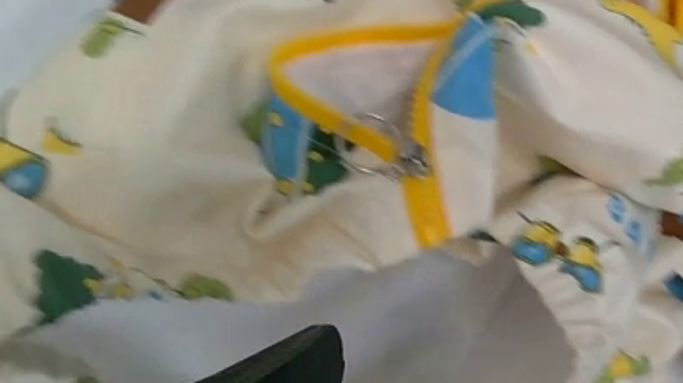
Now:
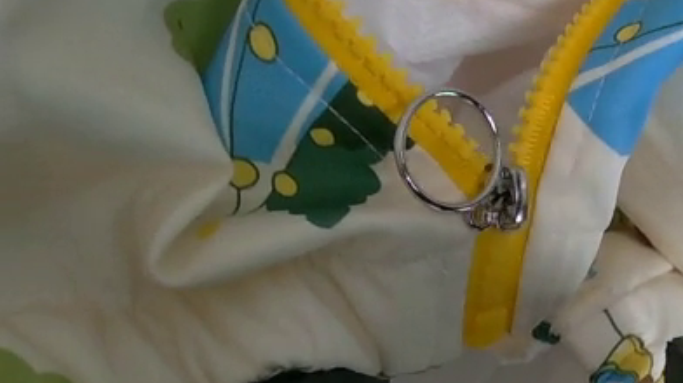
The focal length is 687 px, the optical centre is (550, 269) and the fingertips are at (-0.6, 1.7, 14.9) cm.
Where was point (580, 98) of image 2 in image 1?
[437, 96]
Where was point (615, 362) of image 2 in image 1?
[529, 238]
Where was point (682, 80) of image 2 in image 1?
[504, 64]
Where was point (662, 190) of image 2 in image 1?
[547, 134]
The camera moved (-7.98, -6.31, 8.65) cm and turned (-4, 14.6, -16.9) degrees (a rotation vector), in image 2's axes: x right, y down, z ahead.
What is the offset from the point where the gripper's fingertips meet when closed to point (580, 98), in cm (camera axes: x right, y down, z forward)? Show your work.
In image 1: (437, 96)
Lens distortion: small
Corrected for the turn = (437, 96) rotated by (4, -14.6, 16.9) degrees = (313, -25)
Shift in x = 313 - 580 = -267 px
Pixels from centre = 313 - 550 = -237 px
Depth = (focal length * move right - pixels from centre * move ahead) / shift = (687 * (-7.98) - (-237) * 8.65) / (-267) = (-5482.26 - (-2050.05)) / (-267) = -3432.21 / (-267) = 12.9 cm
Right of the camera = (x - centre x) * depth / focal length = (580 - 550) * 12.9 / 687 = 0.6 cm
Down from the camera = (y - centre y) * depth / focal length = (98 - 269) * 12.9 / 687 = -3.2 cm
From the fingertips = (right, down, depth) - fingertips = (0.6, -3.2, 12.9) - (-0.6, 1.7, 14.9) = (1.2, -4.9, -2.0) cm
Between the fingers? no
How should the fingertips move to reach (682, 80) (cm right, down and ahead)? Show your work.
In image 1: (504, 64)
Lens distortion: small
Corrected for the turn = (504, 64) rotated by (4, -14.6, 16.9) degrees = (395, -30)
Shift in x = 395 - 682 = -287 px
Pixels from centre = 395 - 550 = -155 px
Depth = (focal length * move right - pixels from centre * move ahead) / shift = (687 * (-7.98) - (-155) * 8.65) / (-287) = (-5482.26 - (-1340.75)) / (-287) = -4141.51 / (-287) = 14.4 cm
Right of the camera = (x - centre x) * depth / focal length = (682 - 550) * 14.4 / 687 = 2.8 cm
Down from the camera = (y - centre y) * depth / focal length = (80 - 269) * 14.4 / 687 = -4.0 cm
From the fingertips = (right, down, depth) - fingertips = (2.8, -4.0, 14.4) - (-0.6, 1.7, 14.9) = (3.4, -5.7, -0.5) cm
Between the fingers? no
